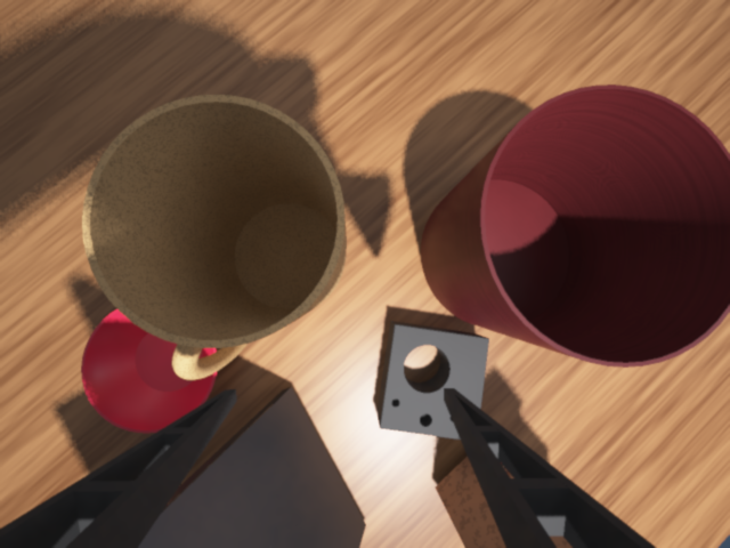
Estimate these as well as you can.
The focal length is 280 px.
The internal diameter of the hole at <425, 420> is 1.0cm.
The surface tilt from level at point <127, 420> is 55 degrees.
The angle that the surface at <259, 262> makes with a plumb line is 90 degrees.
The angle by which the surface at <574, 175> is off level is 89 degrees.
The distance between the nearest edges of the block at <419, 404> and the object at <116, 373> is 12.1cm.
